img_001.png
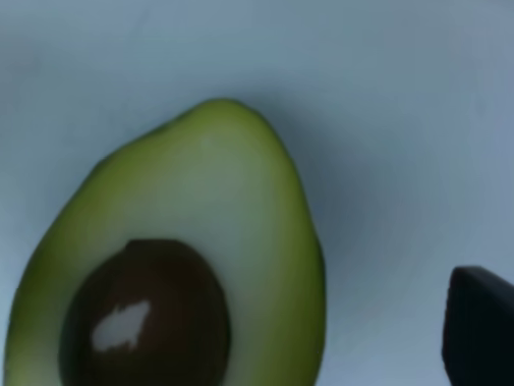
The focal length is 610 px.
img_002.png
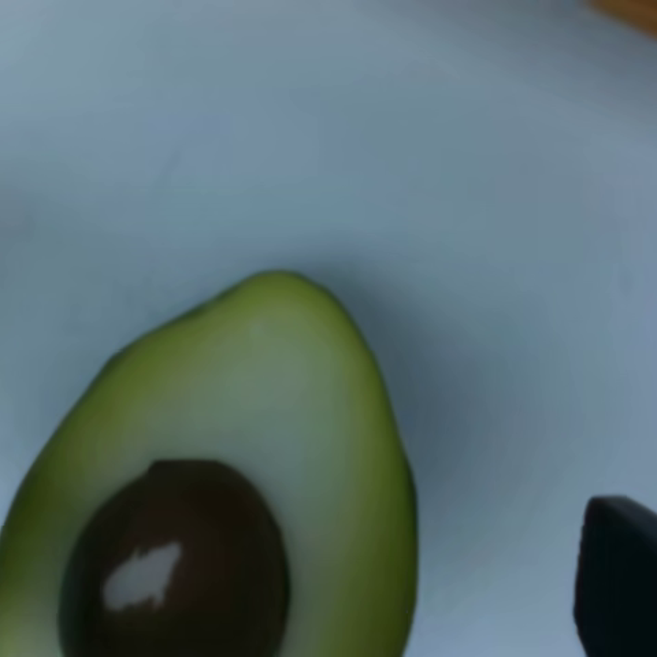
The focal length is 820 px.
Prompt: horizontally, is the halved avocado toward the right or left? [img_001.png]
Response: Left

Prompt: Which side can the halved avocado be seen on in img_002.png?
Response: Left

